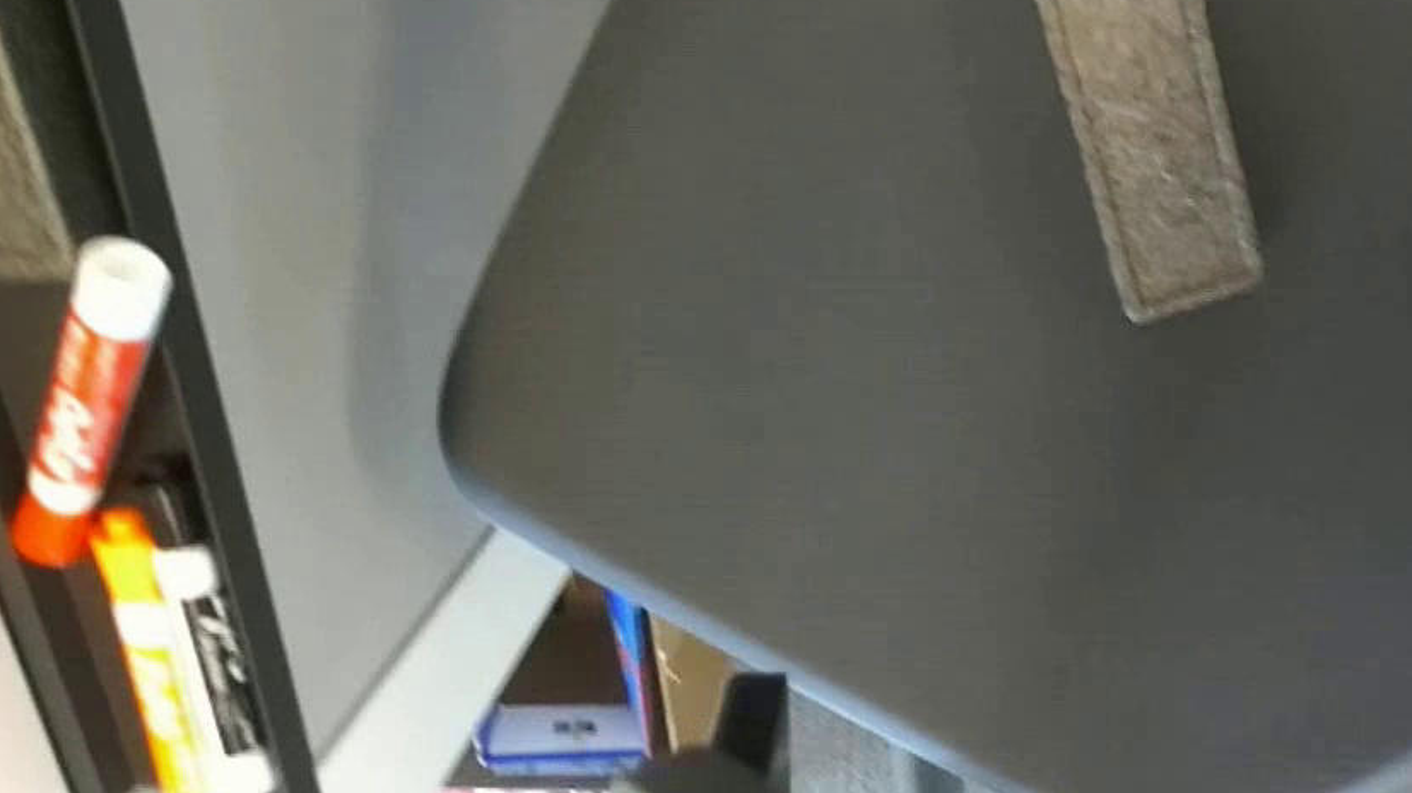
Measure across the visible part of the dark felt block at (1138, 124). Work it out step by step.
Actual span ≈ 5.2 cm
Endpoints: (1077, 142), (1225, 100)
Span in the image = √((1225 − 1077)² + (142 − 100)²) = 154 px
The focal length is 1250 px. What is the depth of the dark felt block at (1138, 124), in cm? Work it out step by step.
Distance from the camera = focal length × actual span ÷ span in the image = 1250 × 5.2 ÷ 154 = 42.2 cm
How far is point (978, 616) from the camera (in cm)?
54.8
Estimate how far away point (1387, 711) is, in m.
0.54
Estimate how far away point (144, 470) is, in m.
0.39
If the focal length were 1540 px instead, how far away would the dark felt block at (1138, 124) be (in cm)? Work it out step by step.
Distance from the camera = focal length × actual span ÷ span in the image = 1540 × 5.2 ÷ 154 = 52.0 cm
